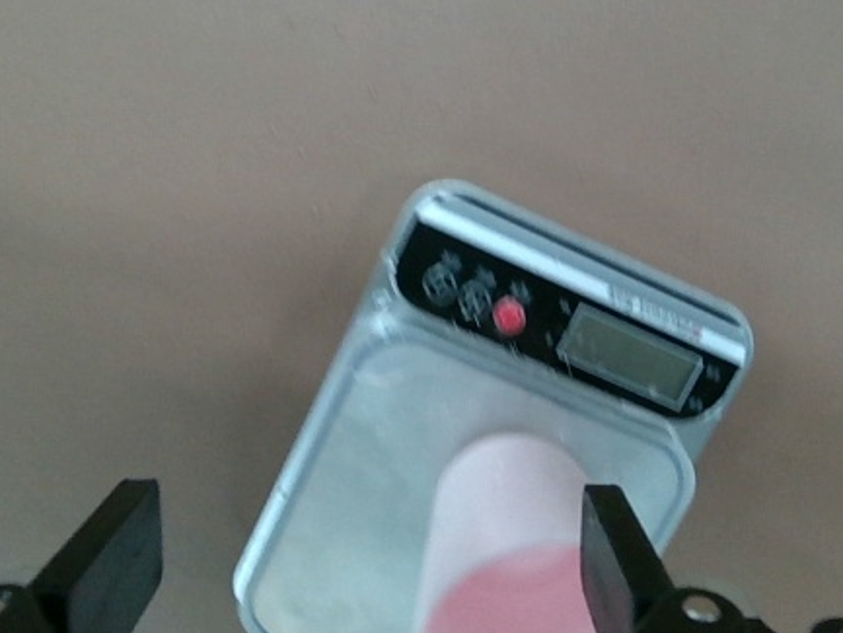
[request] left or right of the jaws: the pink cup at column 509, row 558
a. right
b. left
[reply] a
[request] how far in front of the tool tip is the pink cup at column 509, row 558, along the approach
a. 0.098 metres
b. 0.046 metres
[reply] b
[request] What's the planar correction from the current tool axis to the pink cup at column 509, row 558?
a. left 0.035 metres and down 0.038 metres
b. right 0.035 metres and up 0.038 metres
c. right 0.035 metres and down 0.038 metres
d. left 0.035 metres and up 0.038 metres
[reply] c
